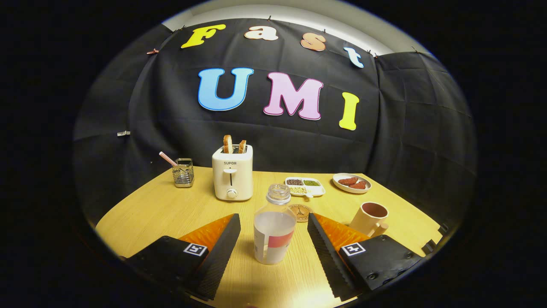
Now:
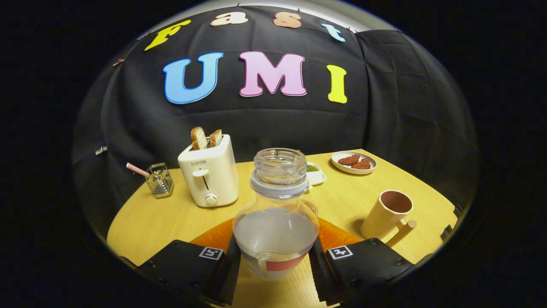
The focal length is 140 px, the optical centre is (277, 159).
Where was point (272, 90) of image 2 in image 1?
[291, 112]
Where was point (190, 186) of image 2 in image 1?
[216, 180]
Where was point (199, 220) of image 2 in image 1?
[216, 210]
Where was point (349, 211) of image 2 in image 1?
[339, 217]
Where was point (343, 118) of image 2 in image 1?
[350, 144]
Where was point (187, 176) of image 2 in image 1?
[217, 172]
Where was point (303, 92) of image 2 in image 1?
[317, 117]
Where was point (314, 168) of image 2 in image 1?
[317, 183]
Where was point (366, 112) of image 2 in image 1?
[372, 139]
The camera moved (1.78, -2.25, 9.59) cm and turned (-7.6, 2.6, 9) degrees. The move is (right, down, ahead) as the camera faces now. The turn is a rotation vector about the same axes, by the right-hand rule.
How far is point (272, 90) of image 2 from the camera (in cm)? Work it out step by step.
Match in image 1: (291, 112)
Lens distortion: too large to triangulate
Estimated depth ≈ 59.4 cm
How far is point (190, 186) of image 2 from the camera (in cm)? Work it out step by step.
Match in image 1: (216, 180)
Lens distortion: too large to triangulate
Estimated depth ≈ 27.2 cm
